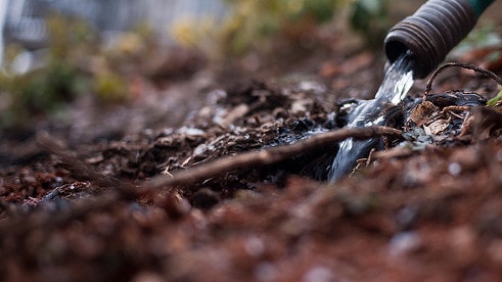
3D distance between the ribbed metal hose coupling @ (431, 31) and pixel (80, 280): 20cm
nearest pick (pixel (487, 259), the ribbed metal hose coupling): Pixel (487, 259)
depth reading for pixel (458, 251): 18cm
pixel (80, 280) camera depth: 18cm
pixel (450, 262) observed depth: 18cm
